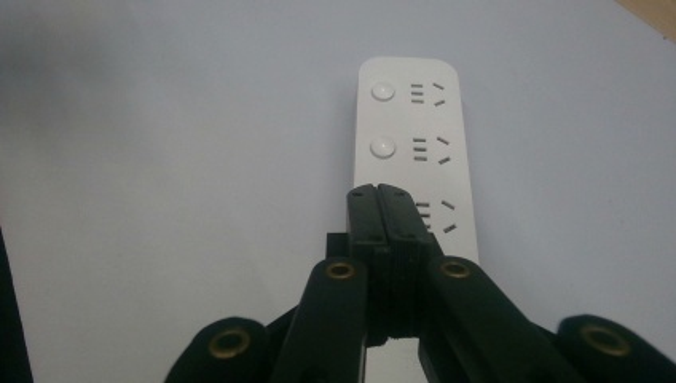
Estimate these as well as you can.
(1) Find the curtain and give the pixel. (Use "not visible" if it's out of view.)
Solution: not visible
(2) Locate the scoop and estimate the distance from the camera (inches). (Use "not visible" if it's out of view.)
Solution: not visible
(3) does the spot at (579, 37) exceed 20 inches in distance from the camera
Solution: no
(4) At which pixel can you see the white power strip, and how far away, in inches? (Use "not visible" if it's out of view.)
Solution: (415, 152), 8.1 inches
